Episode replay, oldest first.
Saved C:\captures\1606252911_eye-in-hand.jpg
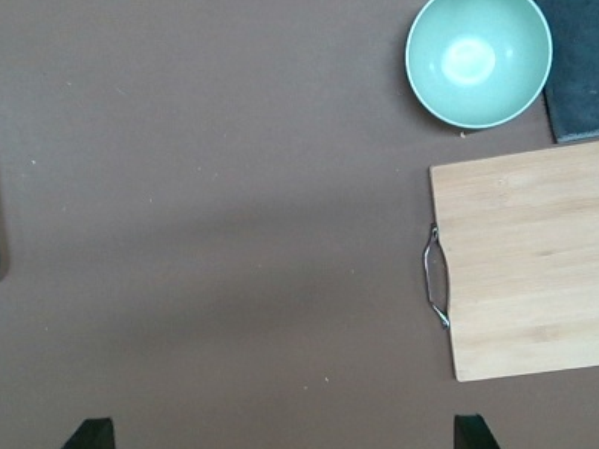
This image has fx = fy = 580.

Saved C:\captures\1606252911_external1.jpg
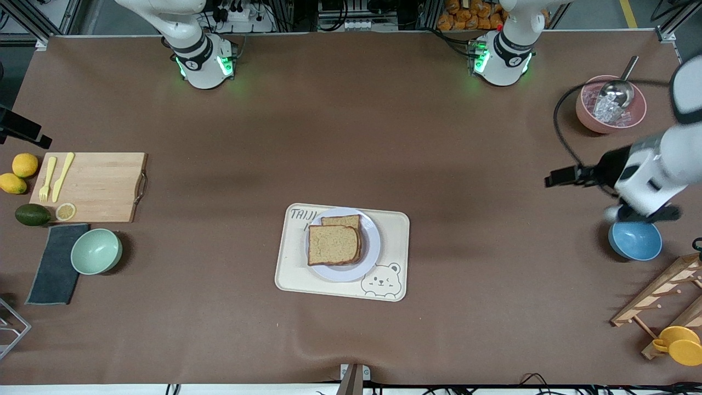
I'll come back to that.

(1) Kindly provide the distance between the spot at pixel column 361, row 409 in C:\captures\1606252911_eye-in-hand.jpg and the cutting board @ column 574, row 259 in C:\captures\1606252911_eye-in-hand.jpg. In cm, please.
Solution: 28.0 centimeters
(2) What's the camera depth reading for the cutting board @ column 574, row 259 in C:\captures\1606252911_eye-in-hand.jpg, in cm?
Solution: 58.0 centimeters
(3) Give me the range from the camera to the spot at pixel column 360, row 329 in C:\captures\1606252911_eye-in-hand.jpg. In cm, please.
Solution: 62.6 centimeters
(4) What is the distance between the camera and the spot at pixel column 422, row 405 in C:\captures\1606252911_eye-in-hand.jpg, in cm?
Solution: 63.4 centimeters
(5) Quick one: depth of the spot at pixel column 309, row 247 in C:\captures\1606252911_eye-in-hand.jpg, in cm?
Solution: 61.5 centimeters
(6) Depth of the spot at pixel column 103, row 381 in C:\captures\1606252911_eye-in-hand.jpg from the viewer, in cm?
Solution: 66.9 centimeters
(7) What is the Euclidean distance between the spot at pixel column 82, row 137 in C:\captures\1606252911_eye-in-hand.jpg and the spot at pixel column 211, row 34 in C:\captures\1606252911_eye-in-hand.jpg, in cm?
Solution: 17.7 centimeters
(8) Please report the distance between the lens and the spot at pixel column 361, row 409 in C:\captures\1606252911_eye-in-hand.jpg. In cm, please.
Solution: 64.3 centimeters
